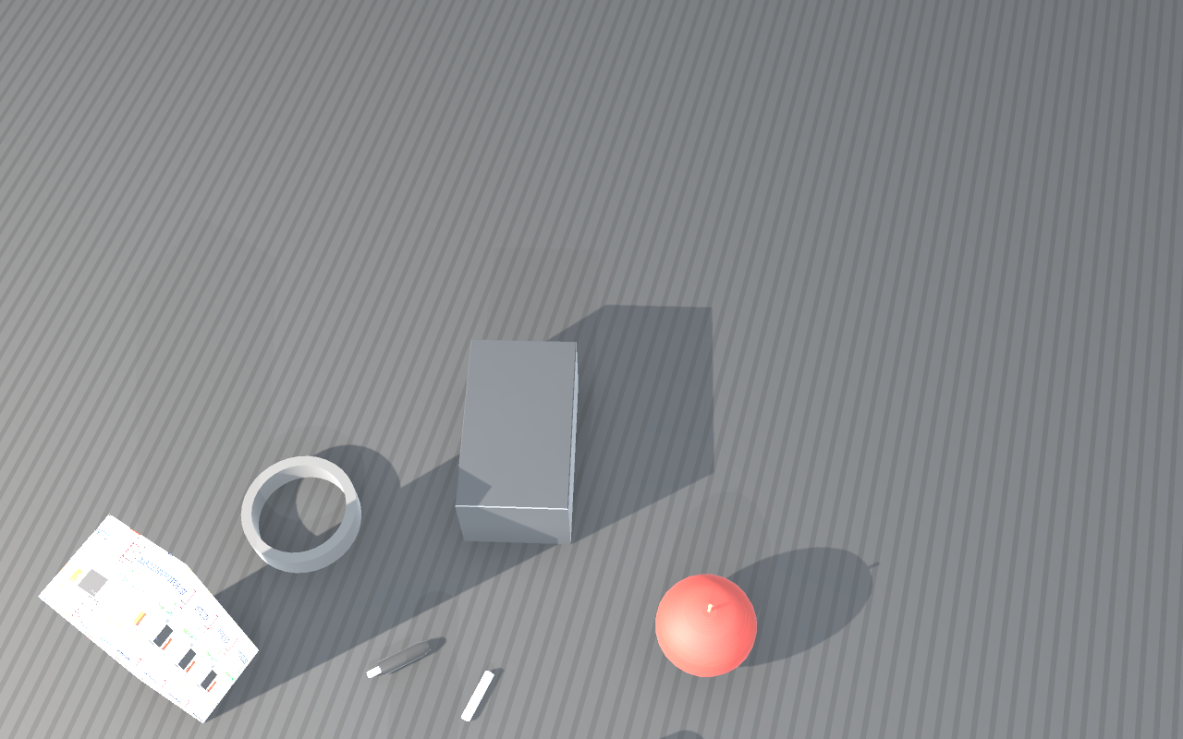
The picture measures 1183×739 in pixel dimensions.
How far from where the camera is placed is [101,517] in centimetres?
103.4

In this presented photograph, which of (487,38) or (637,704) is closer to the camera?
(637,704)

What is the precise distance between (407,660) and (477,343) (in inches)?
10.12

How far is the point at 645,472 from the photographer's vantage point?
1.048 m

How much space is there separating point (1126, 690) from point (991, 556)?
0.453ft

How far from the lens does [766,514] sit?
1.029m

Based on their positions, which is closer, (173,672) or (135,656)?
(135,656)

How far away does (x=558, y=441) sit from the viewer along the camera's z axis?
0.981 metres

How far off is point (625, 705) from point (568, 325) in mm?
340

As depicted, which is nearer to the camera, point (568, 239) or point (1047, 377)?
point (1047, 377)

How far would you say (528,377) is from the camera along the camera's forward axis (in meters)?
1.009

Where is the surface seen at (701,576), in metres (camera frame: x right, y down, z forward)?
(0.082, 0.156, 0.943)

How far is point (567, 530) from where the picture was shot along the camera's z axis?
0.991 metres

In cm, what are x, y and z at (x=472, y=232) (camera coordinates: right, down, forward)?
(-11.1, -12.8, 116.8)

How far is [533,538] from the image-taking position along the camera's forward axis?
100.8 cm

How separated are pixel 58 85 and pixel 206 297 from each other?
1.034 ft

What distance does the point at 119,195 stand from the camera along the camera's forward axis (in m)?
1.194
